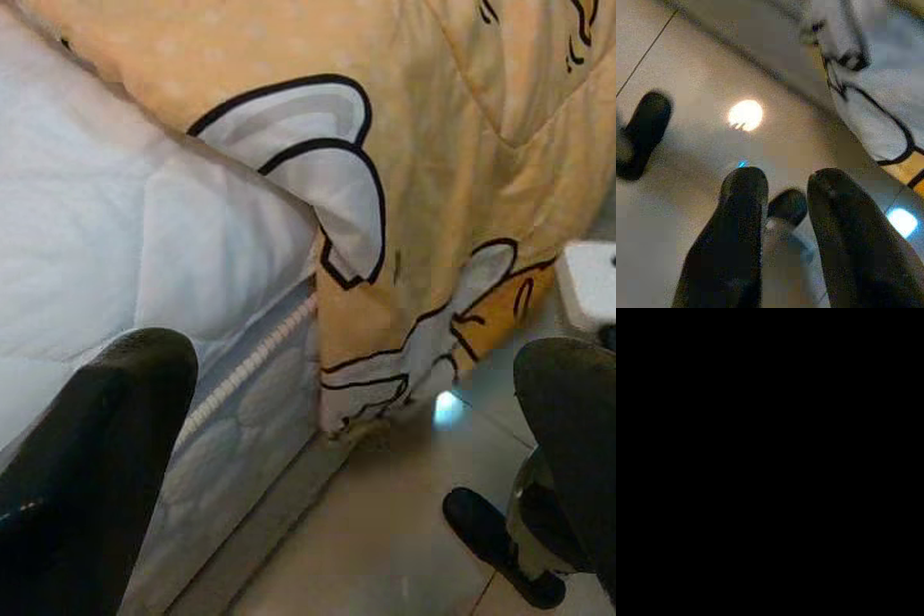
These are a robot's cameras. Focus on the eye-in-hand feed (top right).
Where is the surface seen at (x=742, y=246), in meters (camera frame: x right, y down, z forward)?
(-0.006, 0.019, 0.063)

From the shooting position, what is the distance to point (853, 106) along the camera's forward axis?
0.296 meters

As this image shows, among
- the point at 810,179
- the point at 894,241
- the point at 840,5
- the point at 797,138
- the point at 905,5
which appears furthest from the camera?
the point at 797,138

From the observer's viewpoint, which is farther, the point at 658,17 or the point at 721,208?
the point at 658,17

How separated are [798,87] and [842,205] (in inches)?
22.15

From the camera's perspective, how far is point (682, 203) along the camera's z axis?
2.035 feet

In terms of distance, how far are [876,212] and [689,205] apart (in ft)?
1.912

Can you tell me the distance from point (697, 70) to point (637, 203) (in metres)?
0.295

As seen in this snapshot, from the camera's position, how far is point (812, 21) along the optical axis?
27.6 cm

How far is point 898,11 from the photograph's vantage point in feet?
0.649

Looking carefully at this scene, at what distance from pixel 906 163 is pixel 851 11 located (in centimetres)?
14.9

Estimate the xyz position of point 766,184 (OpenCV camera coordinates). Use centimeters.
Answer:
(-0.1, 1.0, 9.8)

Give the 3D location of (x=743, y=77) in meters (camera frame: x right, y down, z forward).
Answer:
(-0.054, -0.154, 0.628)

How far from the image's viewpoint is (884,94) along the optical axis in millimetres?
253

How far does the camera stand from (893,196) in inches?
23.89

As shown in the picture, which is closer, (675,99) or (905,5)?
(905,5)

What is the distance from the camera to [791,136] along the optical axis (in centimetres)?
62.3

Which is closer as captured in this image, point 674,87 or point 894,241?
point 894,241

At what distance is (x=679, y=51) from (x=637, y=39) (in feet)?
0.300

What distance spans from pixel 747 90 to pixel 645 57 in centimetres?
22.4

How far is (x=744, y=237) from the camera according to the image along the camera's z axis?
0.065 m

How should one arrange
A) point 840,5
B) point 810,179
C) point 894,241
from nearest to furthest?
point 894,241 < point 810,179 < point 840,5

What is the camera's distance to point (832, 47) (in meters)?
0.268
